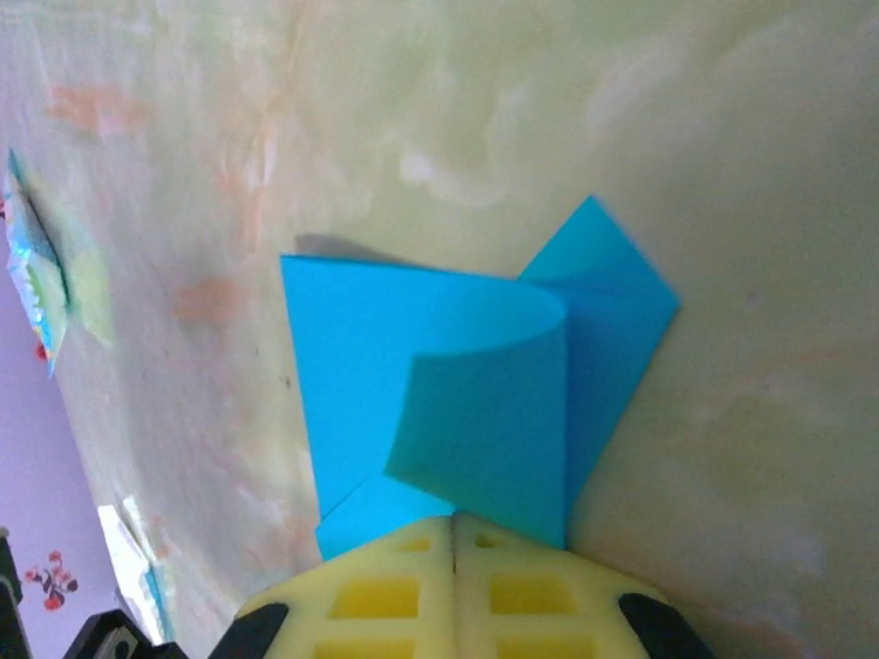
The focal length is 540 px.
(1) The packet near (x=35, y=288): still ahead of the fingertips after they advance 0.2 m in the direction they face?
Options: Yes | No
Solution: Yes
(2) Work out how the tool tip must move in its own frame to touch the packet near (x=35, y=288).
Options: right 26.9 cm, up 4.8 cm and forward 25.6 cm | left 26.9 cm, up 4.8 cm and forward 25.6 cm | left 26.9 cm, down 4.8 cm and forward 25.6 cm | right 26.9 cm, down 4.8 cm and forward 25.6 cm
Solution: left 26.9 cm, down 4.8 cm and forward 25.6 cm
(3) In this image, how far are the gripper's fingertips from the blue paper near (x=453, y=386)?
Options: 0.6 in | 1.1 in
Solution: 1.1 in
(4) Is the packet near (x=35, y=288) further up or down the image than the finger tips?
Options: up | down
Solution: up
